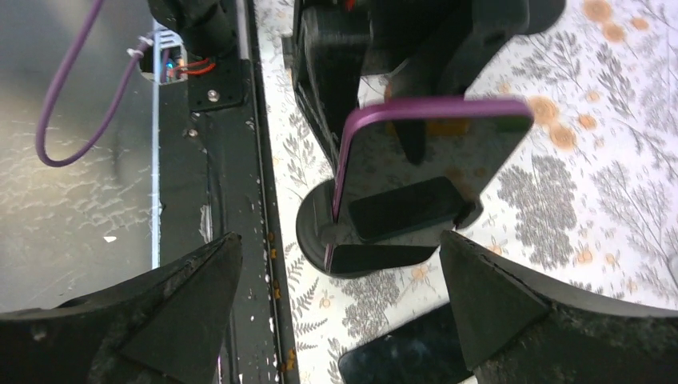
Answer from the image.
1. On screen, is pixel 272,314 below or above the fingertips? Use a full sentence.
Pixel 272,314 appears below the fingertips in the picture.
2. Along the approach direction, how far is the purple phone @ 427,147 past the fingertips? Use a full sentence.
Counting only the direction the gripper points, the purple phone @ 427,147 is ahead of the jaw tips by 0.5 inches.
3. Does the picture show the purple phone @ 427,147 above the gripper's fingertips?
Yes.
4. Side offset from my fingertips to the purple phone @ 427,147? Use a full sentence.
Centering the tool tip on the purple phone @ 427,147 calls for a sideways translation of 1.3 inches to the right.
